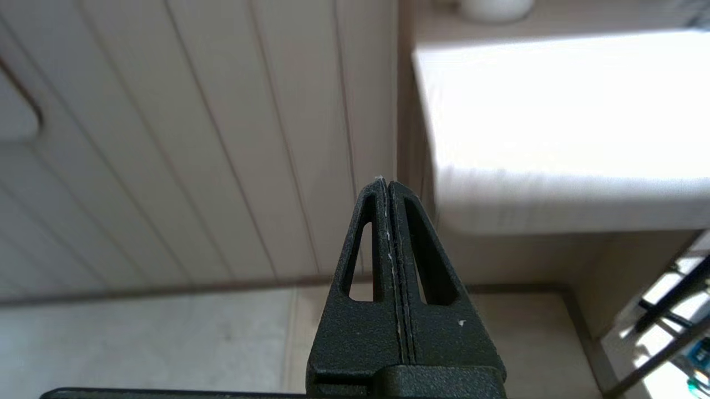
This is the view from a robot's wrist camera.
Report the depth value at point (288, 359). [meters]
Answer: Close to 1.046 m.
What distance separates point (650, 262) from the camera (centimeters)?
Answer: Looks like 78.9 cm.
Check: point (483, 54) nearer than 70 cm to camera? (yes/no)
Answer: Yes.
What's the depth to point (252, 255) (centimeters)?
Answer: Looks like 104.8 cm.
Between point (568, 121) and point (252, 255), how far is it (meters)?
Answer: I'd say 0.923 m.
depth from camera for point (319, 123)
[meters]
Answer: Approximately 0.706 m.
